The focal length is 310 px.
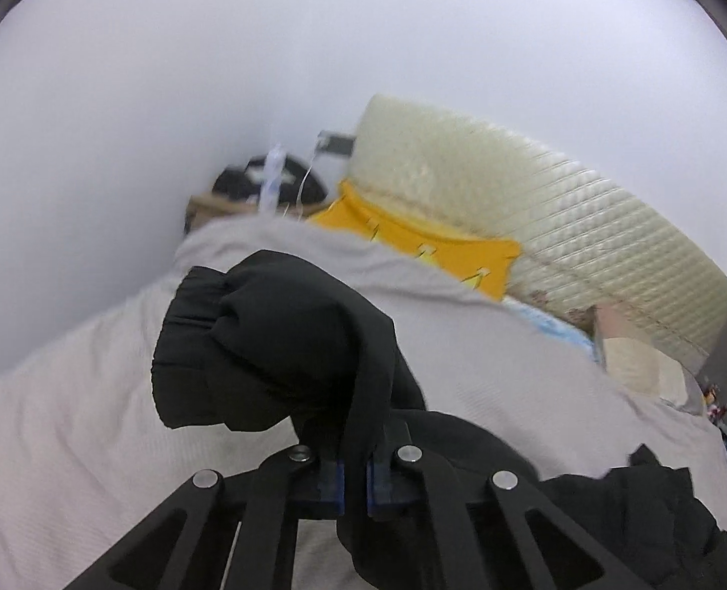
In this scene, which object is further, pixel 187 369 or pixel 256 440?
pixel 256 440

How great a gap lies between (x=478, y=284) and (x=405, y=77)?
0.794 meters

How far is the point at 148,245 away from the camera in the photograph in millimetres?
855

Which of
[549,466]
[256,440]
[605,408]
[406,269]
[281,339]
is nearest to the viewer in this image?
[281,339]

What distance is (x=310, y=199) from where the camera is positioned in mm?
1026

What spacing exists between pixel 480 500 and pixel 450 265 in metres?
0.765

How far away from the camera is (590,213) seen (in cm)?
78.2

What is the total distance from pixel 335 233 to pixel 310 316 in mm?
652

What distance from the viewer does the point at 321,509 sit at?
64mm

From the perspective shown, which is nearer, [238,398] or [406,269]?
[238,398]

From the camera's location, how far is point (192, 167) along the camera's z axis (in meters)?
0.903

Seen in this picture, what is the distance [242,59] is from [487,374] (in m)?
1.242

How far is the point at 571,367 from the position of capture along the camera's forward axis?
52.9 centimetres

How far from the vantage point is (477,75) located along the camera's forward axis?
0.815 metres

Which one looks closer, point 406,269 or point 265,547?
point 265,547

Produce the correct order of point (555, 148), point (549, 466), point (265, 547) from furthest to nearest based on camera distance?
point (555, 148) → point (549, 466) → point (265, 547)

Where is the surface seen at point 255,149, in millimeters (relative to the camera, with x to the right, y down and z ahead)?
(-455, -628, 1157)

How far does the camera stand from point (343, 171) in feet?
3.708

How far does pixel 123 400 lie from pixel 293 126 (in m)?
1.204

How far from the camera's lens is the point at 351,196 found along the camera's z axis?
3.097 ft

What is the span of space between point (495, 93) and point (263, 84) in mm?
880

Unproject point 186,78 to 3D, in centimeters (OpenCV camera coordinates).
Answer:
(-54.0, -68.8, 66.4)

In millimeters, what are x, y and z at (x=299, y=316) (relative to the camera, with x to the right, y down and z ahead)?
(-20, 6, 94)
